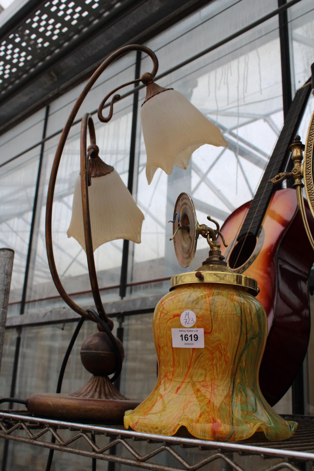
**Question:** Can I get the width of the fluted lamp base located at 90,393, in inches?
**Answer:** about 4.9 in

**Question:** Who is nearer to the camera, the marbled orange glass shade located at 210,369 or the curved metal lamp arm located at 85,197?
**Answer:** the marbled orange glass shade

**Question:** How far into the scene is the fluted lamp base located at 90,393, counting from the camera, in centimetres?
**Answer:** about 88.9 cm

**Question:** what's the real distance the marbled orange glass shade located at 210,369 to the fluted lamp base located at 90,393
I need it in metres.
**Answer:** about 0.200 m

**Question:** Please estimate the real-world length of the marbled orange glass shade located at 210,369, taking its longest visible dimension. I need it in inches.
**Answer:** about 7.2 in

